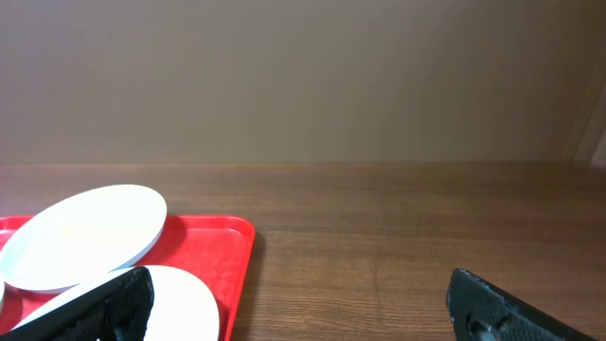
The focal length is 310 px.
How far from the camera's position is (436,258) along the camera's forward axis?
36.5 cm

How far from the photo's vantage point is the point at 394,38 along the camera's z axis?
51.5 centimetres

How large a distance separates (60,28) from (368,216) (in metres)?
0.616

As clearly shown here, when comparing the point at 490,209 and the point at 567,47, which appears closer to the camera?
the point at 490,209

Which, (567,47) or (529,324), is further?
(567,47)

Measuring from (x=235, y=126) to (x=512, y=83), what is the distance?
0.511 meters

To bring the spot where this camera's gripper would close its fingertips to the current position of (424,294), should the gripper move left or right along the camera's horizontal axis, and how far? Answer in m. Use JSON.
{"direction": "right", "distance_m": 0.130}

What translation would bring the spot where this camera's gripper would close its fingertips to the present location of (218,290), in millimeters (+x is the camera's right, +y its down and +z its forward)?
(-87, 94, 232)

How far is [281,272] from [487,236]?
272 millimetres

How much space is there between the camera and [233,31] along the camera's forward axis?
1.716 ft

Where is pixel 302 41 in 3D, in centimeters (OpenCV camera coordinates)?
(0.4, -21.9, 52.4)

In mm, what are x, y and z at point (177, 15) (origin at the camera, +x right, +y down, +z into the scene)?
(-207, -260, 515)

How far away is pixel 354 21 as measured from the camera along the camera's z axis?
50.6cm

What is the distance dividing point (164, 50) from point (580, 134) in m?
0.782

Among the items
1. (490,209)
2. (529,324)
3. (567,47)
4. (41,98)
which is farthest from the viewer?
(41,98)

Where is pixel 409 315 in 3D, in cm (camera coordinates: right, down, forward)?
(10.6, 14.2, 29.5)

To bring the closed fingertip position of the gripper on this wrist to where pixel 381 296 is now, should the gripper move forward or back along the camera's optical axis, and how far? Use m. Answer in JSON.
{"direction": "forward", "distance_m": 0.223}

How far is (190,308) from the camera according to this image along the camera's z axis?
0.292m

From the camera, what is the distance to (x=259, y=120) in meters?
0.593

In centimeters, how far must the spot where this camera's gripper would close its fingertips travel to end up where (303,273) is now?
26.8

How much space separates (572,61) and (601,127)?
15.0 cm

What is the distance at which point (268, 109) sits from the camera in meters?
0.583

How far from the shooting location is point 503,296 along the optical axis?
0.239ft

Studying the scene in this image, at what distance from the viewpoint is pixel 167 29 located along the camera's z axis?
52.7 centimetres

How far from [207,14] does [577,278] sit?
0.620 metres

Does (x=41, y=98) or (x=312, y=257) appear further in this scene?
(x=41, y=98)

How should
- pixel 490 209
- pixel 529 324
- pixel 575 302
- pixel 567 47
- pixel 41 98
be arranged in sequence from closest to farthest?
pixel 529 324
pixel 575 302
pixel 490 209
pixel 567 47
pixel 41 98
